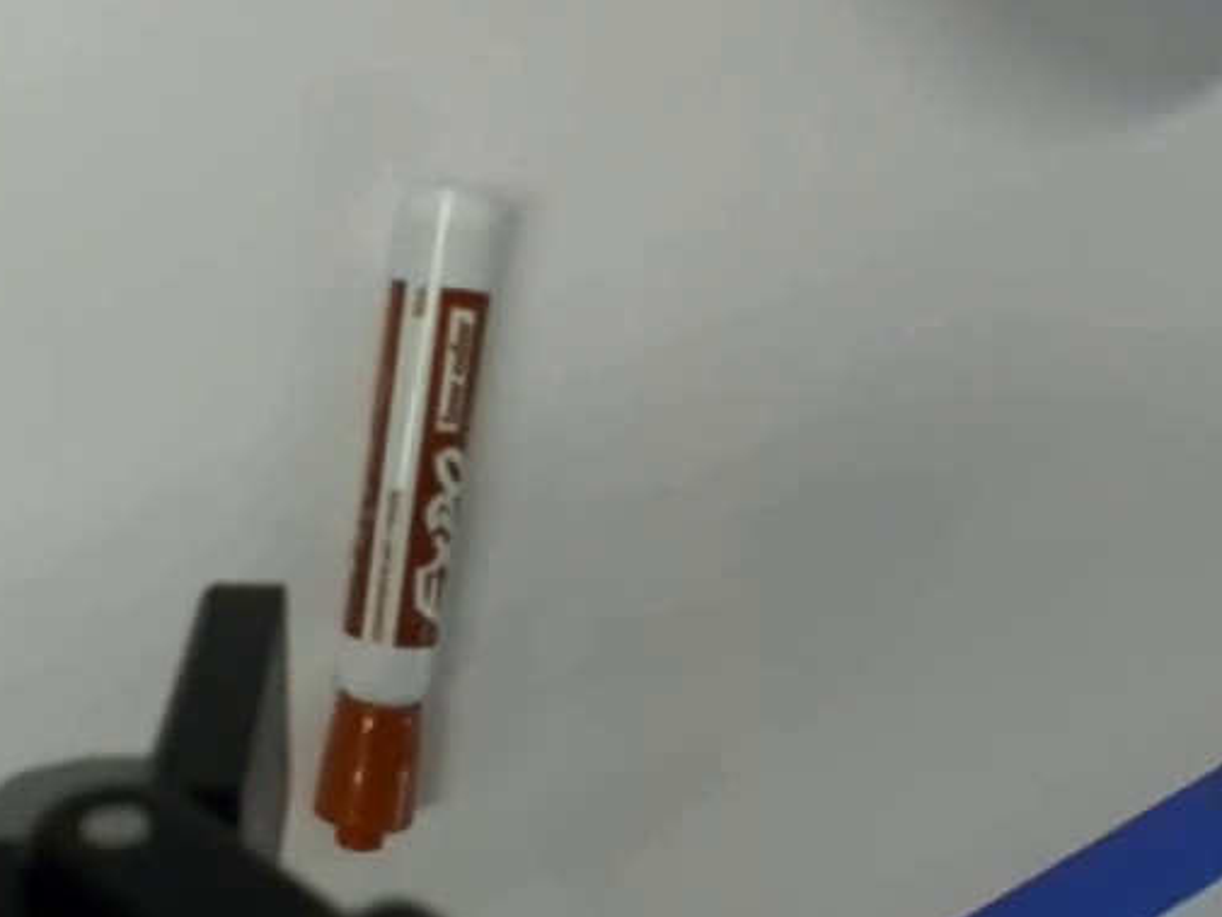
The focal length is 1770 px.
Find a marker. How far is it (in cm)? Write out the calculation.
Location: (412, 516)
Opposite edges: (355, 849), (459, 190)
Size in the image = sqrt((459 - 355)^2 + (849 - 190)^2) = 667 px
Actual size ≈ 12.1 cm
Depth = focal length * actual size / size in the image = 1770 * 12.1 / 667 = 32.1 cm
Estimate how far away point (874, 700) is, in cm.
35.9
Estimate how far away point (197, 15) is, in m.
0.31
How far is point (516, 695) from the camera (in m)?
0.34
